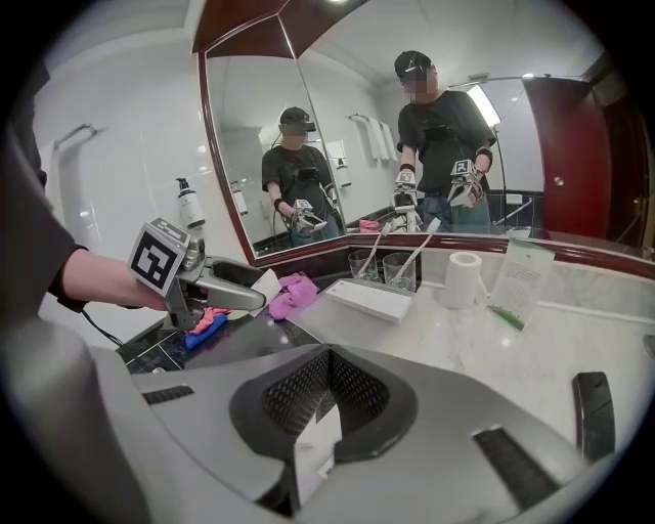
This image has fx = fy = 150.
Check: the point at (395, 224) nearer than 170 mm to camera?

no

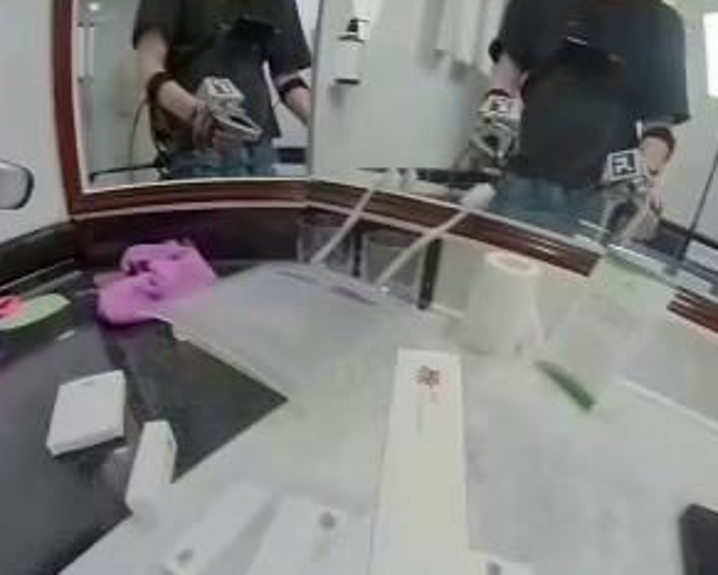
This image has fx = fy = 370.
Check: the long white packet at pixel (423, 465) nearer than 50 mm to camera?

no

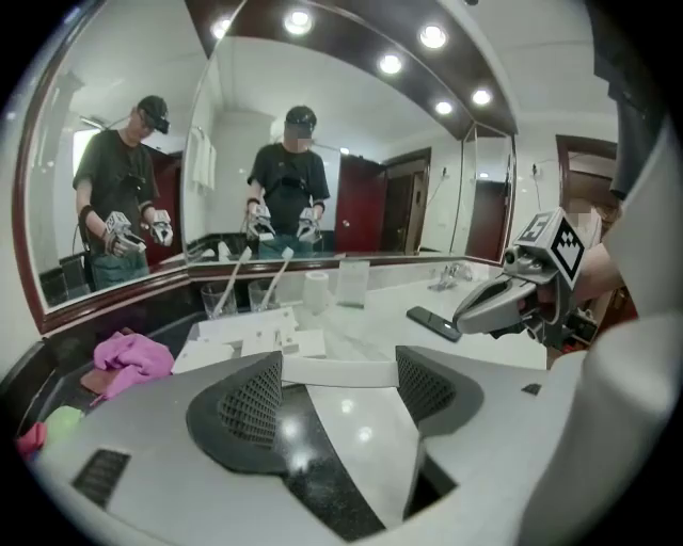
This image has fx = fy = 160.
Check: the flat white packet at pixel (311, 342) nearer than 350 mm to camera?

yes

